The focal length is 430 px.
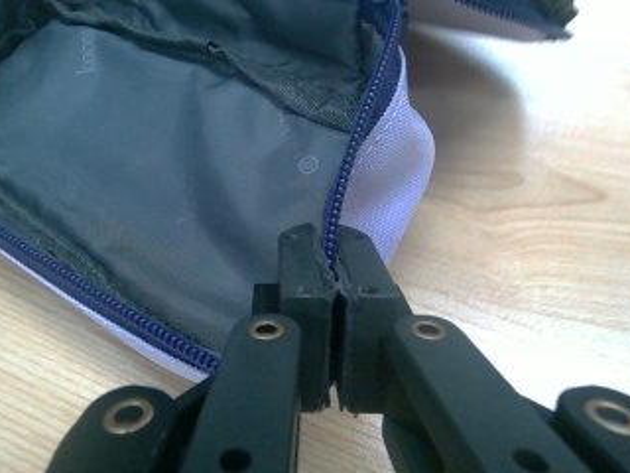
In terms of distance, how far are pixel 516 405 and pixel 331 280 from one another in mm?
38

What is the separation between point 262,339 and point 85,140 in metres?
0.141

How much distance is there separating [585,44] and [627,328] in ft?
0.427

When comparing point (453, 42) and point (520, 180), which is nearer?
point (520, 180)

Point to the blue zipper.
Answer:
[367,119]

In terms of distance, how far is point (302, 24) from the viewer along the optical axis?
0.567ft

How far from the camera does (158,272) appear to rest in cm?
12.8

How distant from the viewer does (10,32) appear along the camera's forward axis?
7.27 inches

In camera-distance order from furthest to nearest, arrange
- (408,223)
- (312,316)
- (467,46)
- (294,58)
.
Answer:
(467,46) > (294,58) > (408,223) > (312,316)

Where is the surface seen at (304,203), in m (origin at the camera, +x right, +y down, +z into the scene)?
(-0.004, -0.010, 0.139)

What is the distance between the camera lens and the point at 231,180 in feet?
0.493

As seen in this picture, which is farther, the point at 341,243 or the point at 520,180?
the point at 520,180

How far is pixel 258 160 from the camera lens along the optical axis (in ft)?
0.511

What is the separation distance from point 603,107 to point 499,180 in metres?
0.056

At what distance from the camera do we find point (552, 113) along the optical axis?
17.4 centimetres

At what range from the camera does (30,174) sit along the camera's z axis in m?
0.161

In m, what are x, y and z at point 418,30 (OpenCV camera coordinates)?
(0.049, -0.099, 0.208)

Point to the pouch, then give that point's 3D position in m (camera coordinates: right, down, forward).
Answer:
(164, 168), at (-0.057, -0.026, 0.159)

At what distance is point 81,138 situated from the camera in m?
0.167
